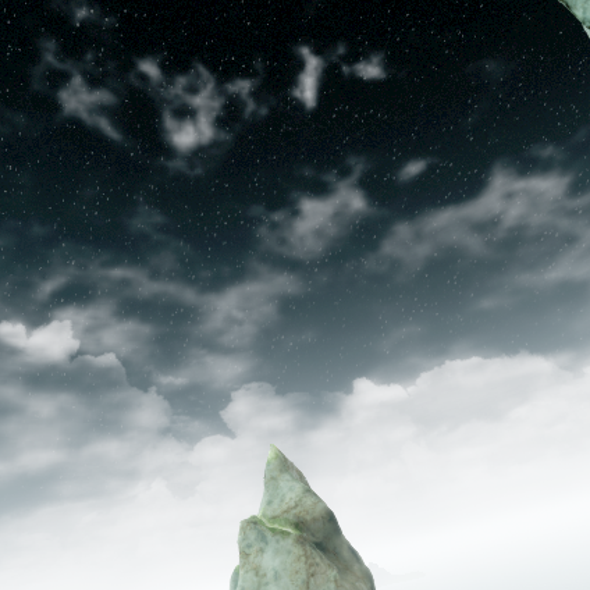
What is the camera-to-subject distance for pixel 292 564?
1616 inches

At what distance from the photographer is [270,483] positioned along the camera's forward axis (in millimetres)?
47275

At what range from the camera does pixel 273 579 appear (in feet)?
133

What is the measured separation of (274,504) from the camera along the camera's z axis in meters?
45.5

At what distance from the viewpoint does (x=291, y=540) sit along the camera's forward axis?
42356 mm

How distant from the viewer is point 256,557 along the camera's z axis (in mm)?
42064

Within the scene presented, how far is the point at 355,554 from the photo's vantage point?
142ft

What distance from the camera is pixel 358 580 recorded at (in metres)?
41.4
